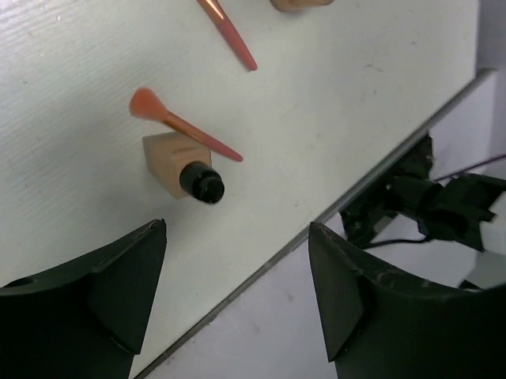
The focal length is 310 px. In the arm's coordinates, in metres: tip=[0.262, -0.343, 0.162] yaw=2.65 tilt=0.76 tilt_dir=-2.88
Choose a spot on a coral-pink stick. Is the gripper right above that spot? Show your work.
Coral-pink stick: at (183, 126)
Spot straight below the gripper: (175, 181)
Gap right in the image ≈ 0.034 m
Gap up in the image ≈ 0.023 m
Image right, in the arm's axes = (cos(yaw), sin(yaw)) = (cos(2.65), sin(2.65)) = (-0.882, 0.472)
Image up, in the arm's axes = (-sin(yaw), cos(yaw)) = (-0.472, -0.882)
Move = gap right × image right + gap up × image up = 0.034 × (-0.882, 0.472) + 0.023 × (-0.472, -0.882) = (-0.041, -0.004) m
New position = tip + move = (0.262, -0.343) + (-0.041, -0.004) = (0.221, -0.347) m
Length of the move = √((-0.041)² + (-0.004)²) = 0.041 m
Lined up (within 0.02 m)? 0.041 ≥ 0.02, so no
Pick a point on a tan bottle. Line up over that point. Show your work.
Tan bottle: at (175, 158)
Spot straight below the gripper: (175, 181)
Gap right in the image ≈ 0.004 m
Gap up in the image ≈ 0.014 m
Image right, in the arm's axes = (cos(yaw), sin(yaw)) = (cos(2.65), sin(2.65)) = (-0.882, 0.472)
Image up, in the arm's axes = (-sin(yaw), cos(yaw)) = (-0.472, -0.882)
Move = gap right × image right + gap up × image up = 0.004 × (-0.882, 0.472) + 0.014 × (-0.472, -0.882) = (-0.010, -0.010) m
New position = tip + move = (0.262, -0.343) + (-0.010, -0.010) = (0.252, -0.353) m
Length of the move = √((-0.010)² + (-0.010)²) = 0.014 m
Lined up before the move (within 0.02 m)? 0.014 < 0.02, so yes
